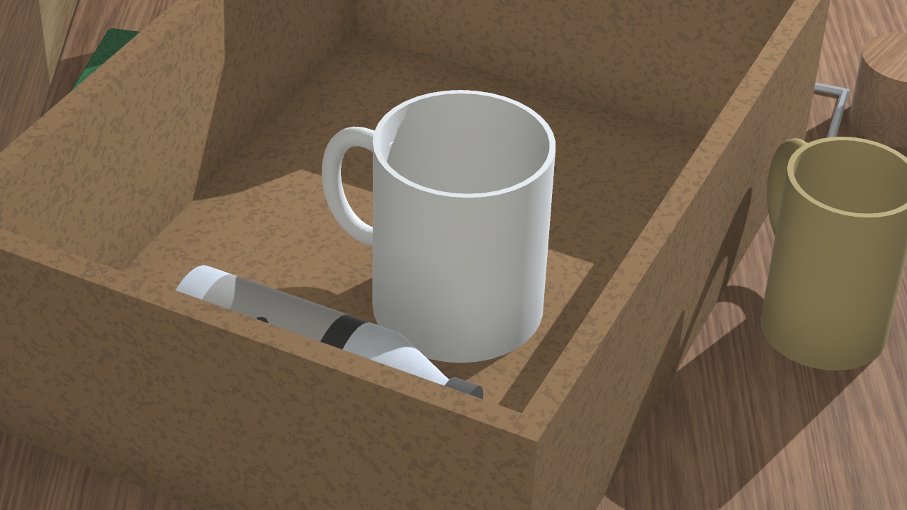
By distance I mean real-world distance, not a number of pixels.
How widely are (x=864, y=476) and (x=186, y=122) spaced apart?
1.309 ft

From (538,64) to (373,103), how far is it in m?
0.102

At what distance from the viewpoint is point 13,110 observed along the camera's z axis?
6.673ft

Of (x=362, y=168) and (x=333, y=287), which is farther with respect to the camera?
(x=362, y=168)

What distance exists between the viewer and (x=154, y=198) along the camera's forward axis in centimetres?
99.8

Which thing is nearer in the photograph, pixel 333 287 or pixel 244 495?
pixel 244 495

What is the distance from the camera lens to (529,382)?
93.2 centimetres

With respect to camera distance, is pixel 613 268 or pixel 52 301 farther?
pixel 613 268

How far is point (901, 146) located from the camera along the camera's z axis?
110.2cm

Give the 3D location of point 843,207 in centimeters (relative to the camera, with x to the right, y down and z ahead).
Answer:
(20.1, -2.4, 96.2)

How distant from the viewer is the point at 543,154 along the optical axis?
3.048 ft

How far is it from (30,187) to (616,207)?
0.333 m

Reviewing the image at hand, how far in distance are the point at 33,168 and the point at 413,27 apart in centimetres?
33.7

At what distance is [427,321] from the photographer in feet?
3.046

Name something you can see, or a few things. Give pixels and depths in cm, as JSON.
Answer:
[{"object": "mug", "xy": [835, 250], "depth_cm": 90.2}]

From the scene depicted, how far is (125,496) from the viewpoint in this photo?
2.851 ft

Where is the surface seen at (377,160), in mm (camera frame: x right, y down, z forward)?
(-37, -45, 898)

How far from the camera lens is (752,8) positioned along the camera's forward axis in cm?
103.6
